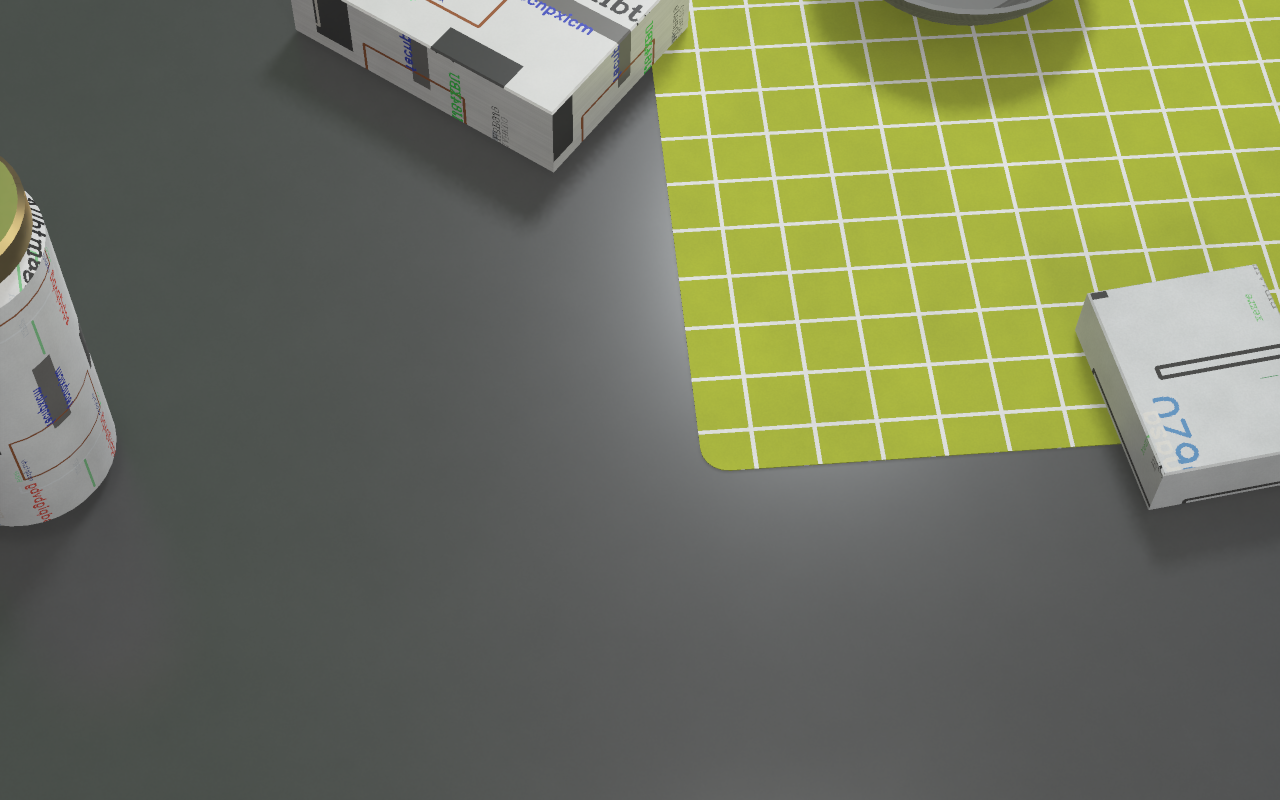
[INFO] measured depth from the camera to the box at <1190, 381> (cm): 80.7
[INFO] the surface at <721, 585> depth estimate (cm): 78.5
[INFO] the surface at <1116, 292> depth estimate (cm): 82.9
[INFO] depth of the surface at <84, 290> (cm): 85.3
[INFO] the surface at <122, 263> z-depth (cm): 86.1
